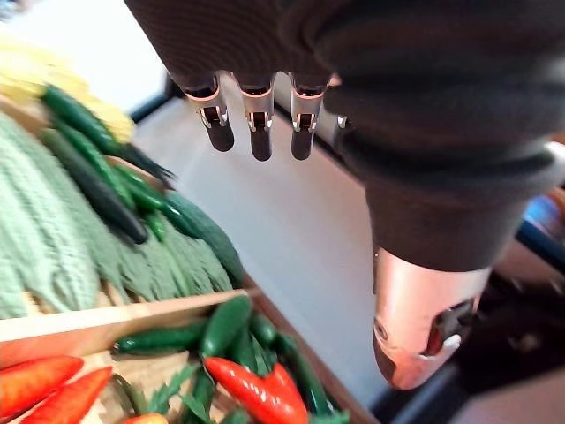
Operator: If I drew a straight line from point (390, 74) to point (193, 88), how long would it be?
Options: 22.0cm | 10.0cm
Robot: 10.0cm
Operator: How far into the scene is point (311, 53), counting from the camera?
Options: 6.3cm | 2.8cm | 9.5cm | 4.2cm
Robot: 6.3cm
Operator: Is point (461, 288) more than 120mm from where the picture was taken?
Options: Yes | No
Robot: No
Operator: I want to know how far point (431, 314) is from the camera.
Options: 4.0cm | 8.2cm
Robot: 8.2cm
